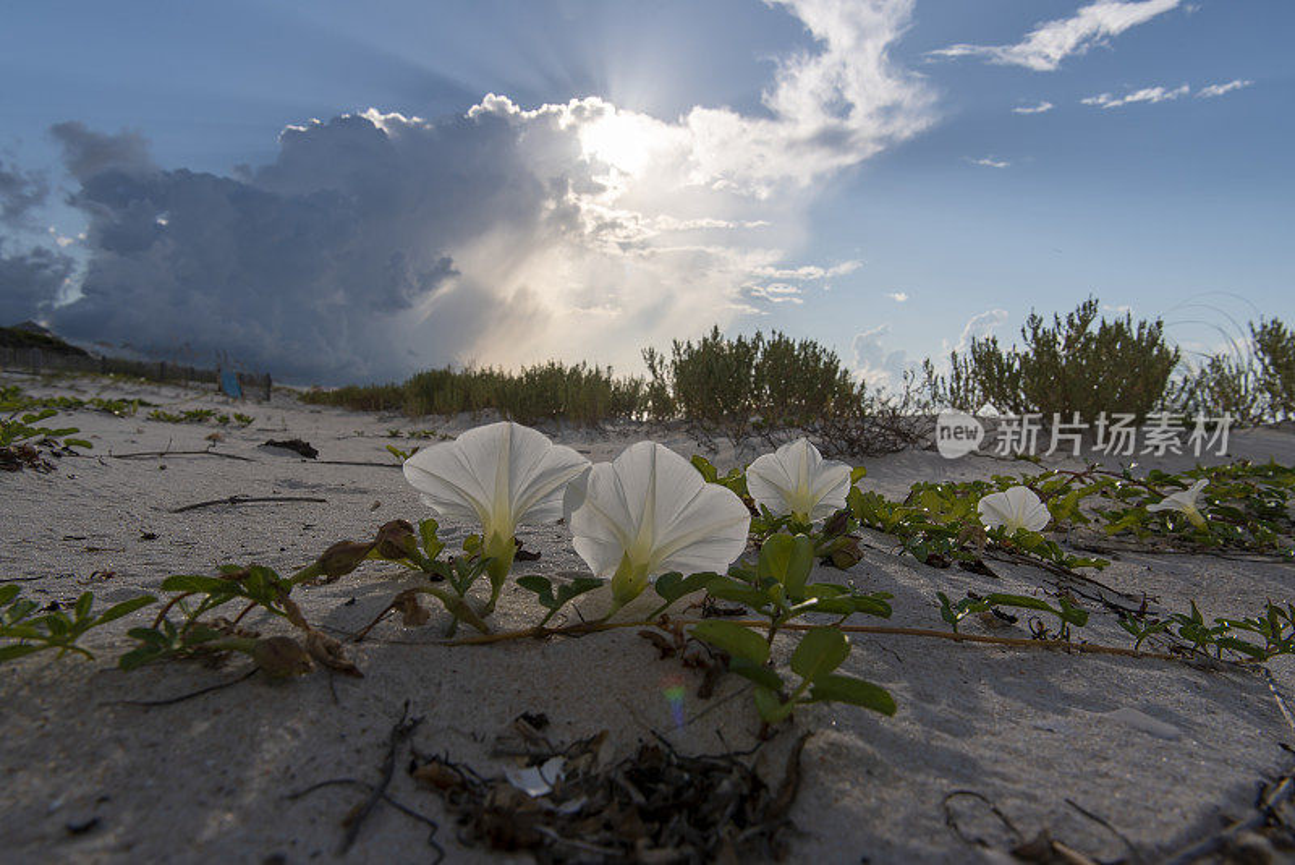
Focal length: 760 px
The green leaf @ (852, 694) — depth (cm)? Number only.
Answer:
19.3
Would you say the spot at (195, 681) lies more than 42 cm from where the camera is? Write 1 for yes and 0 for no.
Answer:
0
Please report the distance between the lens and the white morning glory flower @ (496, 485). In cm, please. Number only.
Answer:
25.7
